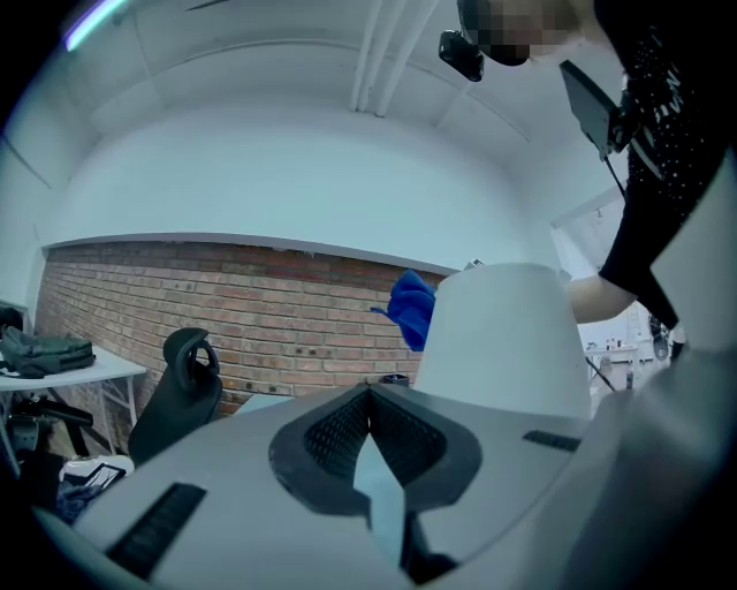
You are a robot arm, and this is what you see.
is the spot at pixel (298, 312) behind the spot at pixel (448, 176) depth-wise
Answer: no
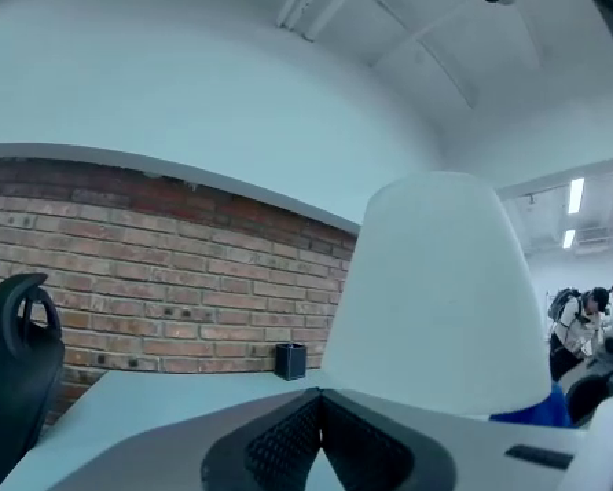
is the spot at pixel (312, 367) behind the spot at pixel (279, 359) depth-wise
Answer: yes
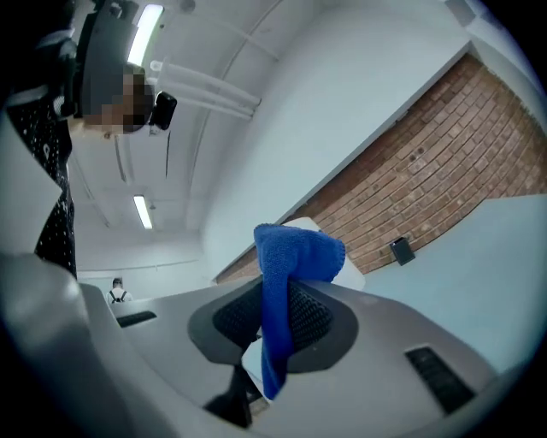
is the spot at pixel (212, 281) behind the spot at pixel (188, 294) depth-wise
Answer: yes
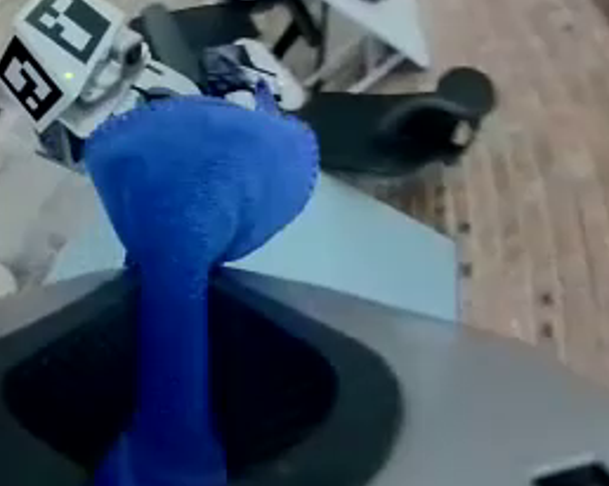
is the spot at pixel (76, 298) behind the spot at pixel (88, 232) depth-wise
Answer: no
